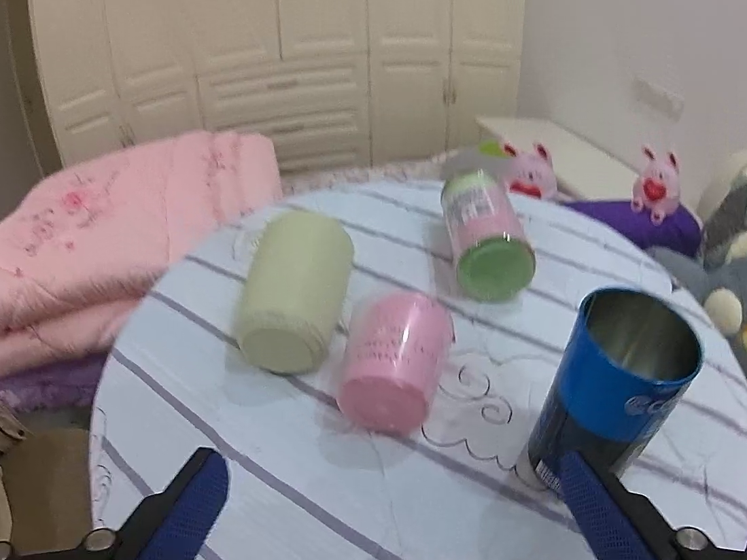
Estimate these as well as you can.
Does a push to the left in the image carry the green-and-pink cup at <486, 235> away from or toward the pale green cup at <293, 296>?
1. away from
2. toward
2
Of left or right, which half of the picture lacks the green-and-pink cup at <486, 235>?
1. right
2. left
2
